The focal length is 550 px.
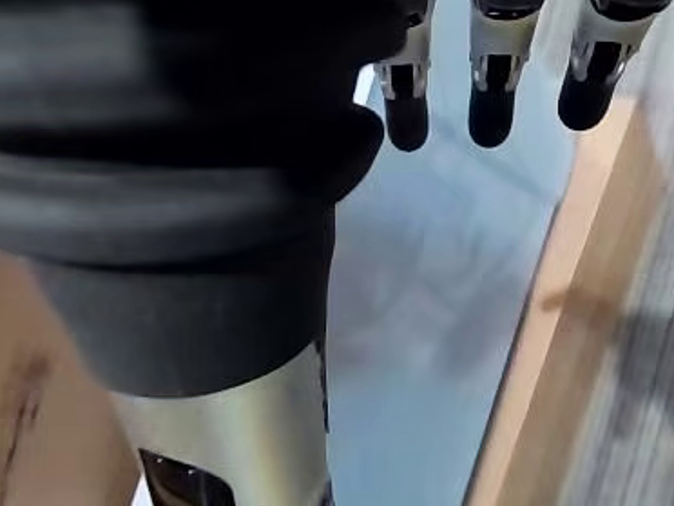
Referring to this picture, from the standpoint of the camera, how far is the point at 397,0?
2.39 inches

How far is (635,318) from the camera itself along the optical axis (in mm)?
536

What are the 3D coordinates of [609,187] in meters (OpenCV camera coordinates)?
(0.233, -0.057, 0.449)

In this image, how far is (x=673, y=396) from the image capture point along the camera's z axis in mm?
501

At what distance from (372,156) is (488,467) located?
16.20 inches

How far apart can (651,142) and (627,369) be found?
9.53 inches

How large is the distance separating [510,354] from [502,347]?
15 millimetres

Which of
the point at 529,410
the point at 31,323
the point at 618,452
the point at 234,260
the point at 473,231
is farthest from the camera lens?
the point at 618,452

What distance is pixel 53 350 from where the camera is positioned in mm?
155

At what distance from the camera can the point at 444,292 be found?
317mm

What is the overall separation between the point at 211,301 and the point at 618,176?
18.95 inches

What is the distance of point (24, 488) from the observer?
0.514 ft

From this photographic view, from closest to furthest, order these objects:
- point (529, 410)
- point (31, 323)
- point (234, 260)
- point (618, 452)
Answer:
point (234, 260) < point (31, 323) < point (529, 410) < point (618, 452)

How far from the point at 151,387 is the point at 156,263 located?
1.9cm

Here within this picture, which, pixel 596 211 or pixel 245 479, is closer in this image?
pixel 245 479

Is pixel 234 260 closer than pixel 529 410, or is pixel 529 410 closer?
pixel 234 260

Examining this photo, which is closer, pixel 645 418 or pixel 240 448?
pixel 240 448

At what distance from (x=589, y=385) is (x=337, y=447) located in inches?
14.63

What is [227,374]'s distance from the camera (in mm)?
70

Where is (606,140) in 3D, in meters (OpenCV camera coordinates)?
(0.222, -0.094, 0.435)

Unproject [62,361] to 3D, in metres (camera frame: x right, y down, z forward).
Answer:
(-0.072, 0.029, 0.157)

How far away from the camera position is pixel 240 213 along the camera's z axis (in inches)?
2.30

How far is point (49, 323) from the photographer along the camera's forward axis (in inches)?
6.01
